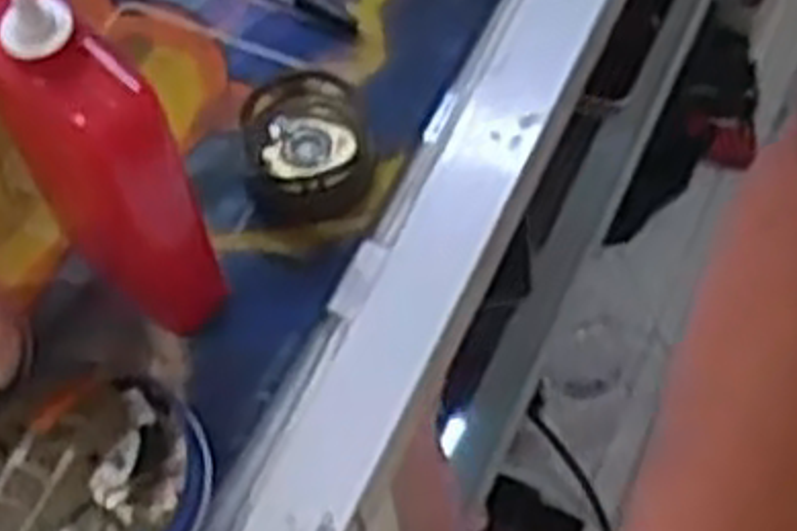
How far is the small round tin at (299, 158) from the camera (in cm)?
44.7
